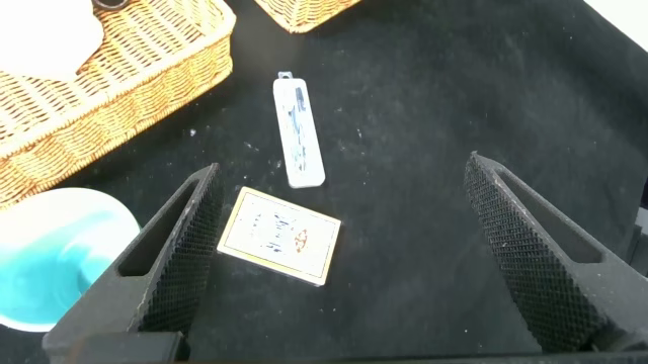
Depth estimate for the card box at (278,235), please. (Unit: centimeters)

Around 28.9 cm.

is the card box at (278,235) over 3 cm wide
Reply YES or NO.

YES.

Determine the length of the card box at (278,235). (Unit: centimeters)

Around 9.7 cm.

